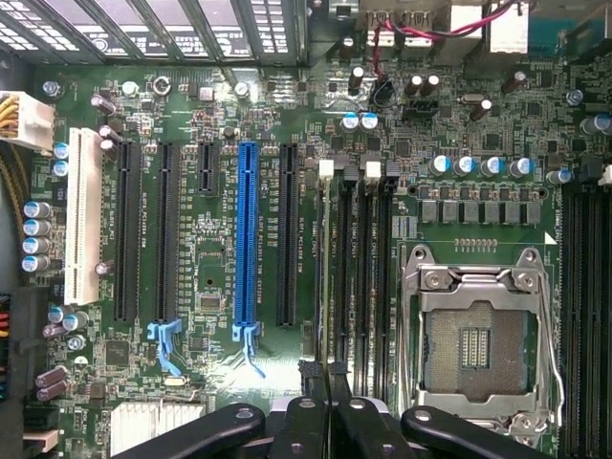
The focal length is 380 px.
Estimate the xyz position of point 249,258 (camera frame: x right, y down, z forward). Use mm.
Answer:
(-28, 12, 186)

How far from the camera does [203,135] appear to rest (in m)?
0.195

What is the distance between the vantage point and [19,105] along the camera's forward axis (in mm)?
173

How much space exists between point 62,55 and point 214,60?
0.252 feet

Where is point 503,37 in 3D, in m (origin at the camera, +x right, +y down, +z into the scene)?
(0.087, -0.087, 0.164)

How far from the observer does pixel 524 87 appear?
0.634 ft

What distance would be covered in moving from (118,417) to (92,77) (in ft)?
0.571

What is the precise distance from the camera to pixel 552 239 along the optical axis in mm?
192

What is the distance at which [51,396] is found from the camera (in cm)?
18.6

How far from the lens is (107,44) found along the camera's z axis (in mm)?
178

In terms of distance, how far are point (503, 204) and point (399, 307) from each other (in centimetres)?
7.4

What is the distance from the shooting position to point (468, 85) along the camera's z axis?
0.194 m

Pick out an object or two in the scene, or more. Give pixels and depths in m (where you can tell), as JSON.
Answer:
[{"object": "bare CPU socket", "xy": [475, 343], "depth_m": 0.189}, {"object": "ram", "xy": [326, 268]}]

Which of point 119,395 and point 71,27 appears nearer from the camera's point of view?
point 71,27

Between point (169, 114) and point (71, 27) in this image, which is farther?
point (169, 114)

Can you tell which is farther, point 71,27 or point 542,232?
point 542,232

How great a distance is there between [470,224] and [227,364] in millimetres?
144

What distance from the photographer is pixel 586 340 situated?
0.613 ft
